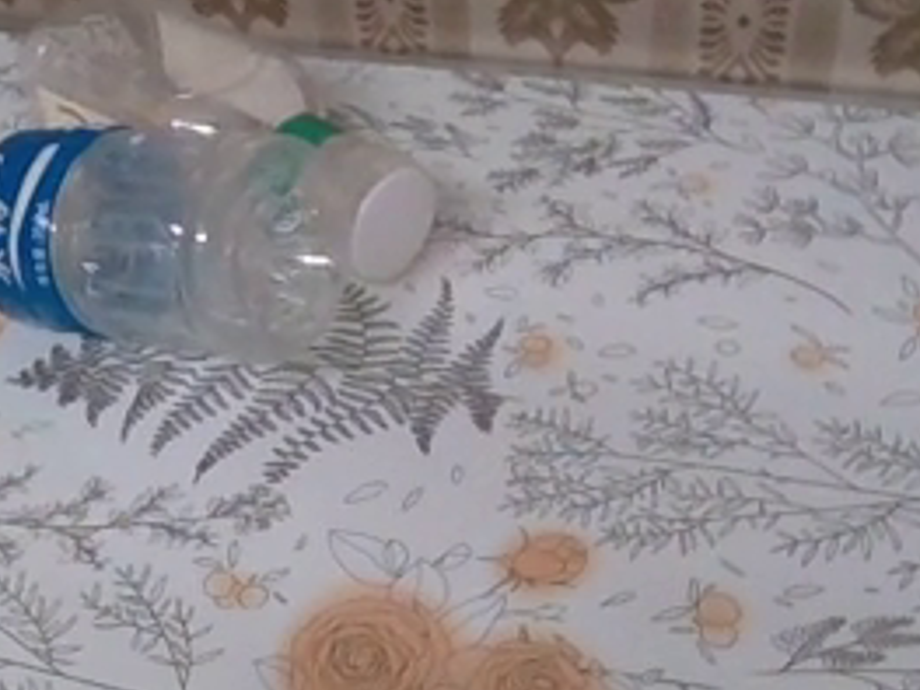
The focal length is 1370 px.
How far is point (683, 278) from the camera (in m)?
0.431
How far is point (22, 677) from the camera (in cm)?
36.4
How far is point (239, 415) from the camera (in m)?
0.420
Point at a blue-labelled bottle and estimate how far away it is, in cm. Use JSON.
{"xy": [222, 243], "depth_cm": 38.2}
